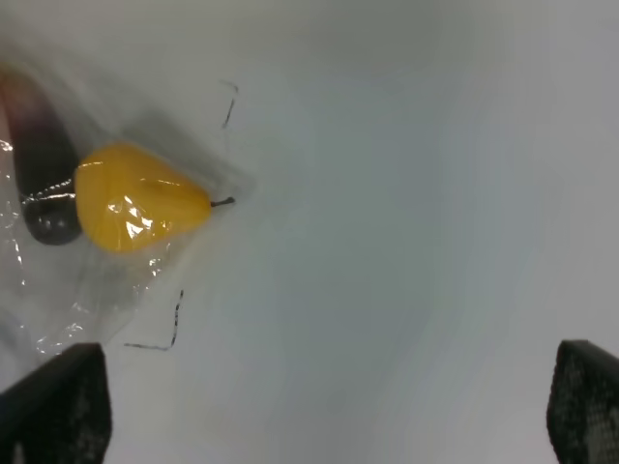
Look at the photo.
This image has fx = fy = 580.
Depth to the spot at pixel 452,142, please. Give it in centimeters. 45.1 cm
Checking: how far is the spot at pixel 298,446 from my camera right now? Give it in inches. 15.6 in
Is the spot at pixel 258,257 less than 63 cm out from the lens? yes
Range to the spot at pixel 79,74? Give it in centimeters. 48.7 cm
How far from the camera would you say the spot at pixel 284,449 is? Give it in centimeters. 39.6 cm
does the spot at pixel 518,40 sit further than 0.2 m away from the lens yes
